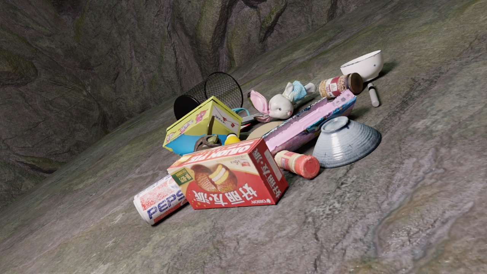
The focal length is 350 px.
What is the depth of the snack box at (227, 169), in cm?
69.6
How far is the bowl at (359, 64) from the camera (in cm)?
95.8
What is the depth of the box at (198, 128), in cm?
101.2
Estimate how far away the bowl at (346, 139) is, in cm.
67.0
